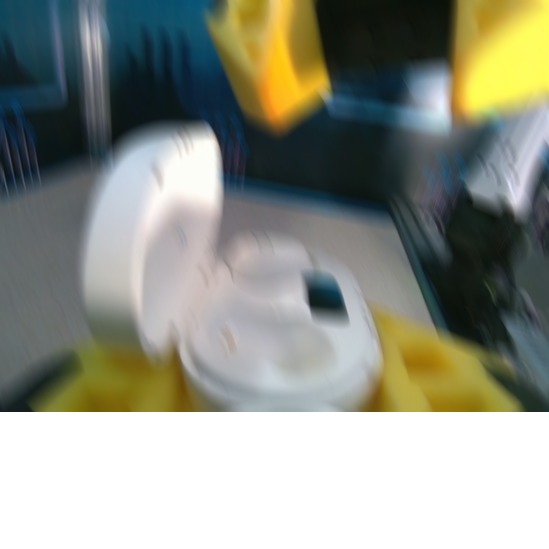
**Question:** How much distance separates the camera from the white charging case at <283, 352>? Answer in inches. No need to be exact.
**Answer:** 2

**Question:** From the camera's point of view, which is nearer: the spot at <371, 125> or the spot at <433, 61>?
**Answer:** spot at <433, 61>

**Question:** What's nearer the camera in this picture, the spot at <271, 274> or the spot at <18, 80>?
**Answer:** spot at <271, 274>

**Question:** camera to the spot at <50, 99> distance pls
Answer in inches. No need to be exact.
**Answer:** 27

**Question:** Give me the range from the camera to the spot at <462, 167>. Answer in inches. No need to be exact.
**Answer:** 28

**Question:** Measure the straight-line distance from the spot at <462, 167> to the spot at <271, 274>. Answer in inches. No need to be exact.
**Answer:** 30

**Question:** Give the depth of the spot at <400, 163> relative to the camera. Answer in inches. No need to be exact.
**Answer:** 29

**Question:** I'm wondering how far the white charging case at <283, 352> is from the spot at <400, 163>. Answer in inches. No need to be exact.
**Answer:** 29

